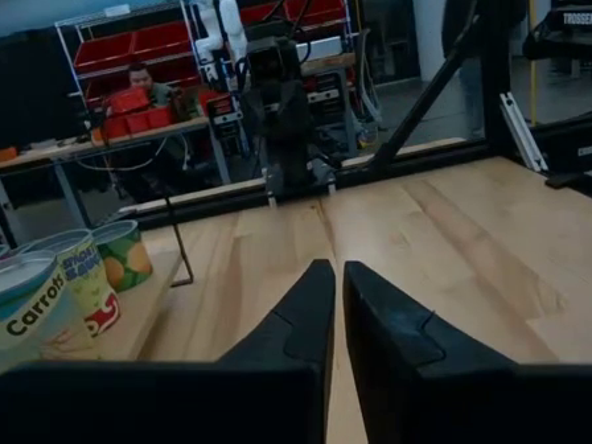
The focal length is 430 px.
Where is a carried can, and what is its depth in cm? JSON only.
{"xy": [70, 245], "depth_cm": 36.8}
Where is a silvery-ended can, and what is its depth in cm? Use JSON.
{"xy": [11, 303], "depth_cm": 26.8}
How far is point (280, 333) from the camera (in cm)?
6.8
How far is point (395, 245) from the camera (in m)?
0.528
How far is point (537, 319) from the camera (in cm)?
35.8
